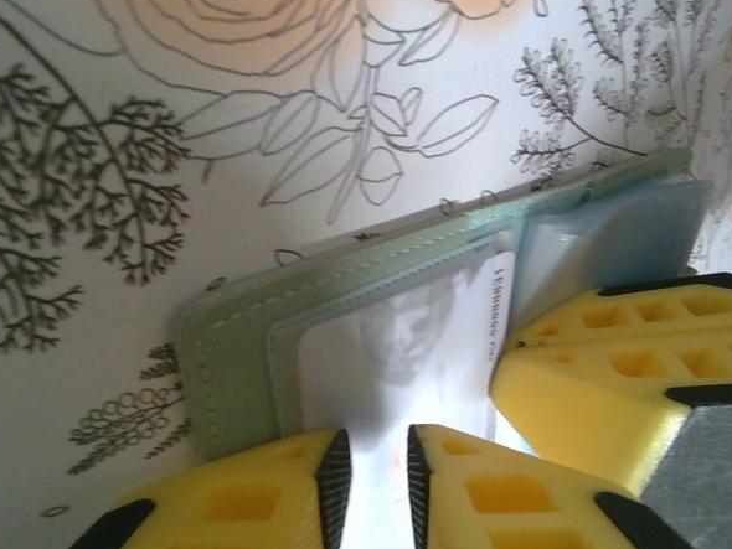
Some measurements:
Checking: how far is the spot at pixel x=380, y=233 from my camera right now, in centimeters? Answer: 8.6 cm.
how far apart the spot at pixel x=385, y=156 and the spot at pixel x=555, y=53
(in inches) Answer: 1.8 in.
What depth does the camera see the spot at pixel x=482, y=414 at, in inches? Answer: 4.8 in.
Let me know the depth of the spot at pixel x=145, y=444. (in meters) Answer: 0.073 m.
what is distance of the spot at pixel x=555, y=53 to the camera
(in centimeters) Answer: 9.6 cm.
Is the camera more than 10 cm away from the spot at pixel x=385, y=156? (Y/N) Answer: N.
